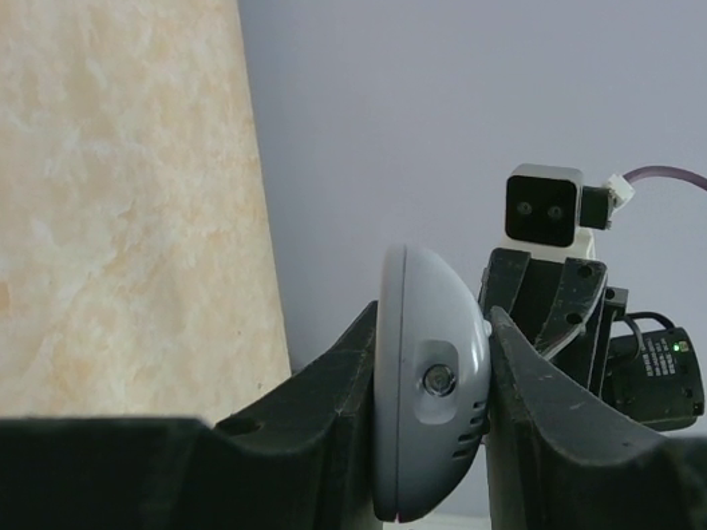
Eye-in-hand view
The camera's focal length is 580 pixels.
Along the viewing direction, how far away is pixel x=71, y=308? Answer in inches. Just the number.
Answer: 16.7
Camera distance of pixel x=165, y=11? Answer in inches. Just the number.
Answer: 21.9
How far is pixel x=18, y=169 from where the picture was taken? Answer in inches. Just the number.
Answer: 15.1
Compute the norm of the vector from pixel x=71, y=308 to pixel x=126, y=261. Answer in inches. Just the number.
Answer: 2.7
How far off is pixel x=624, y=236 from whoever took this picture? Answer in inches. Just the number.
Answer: 29.2
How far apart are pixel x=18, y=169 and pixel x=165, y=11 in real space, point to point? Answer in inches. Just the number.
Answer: 9.8
